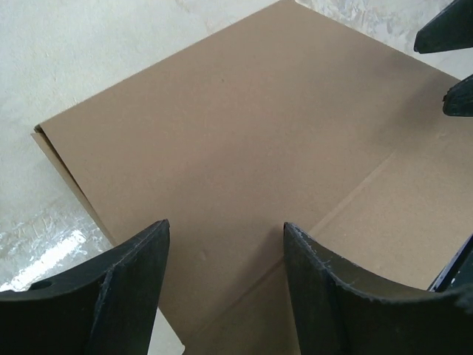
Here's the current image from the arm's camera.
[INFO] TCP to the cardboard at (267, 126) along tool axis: 0.07m
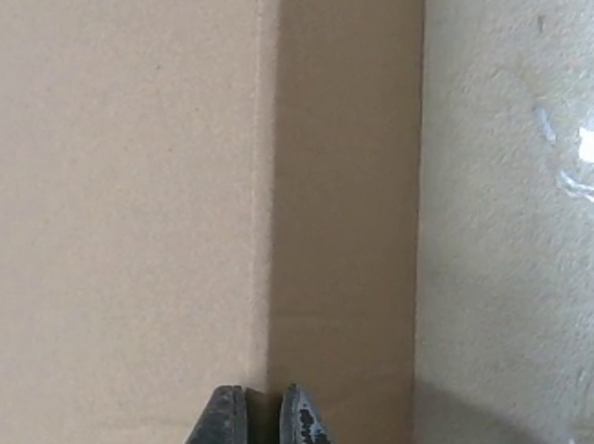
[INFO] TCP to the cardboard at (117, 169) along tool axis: 0.06m
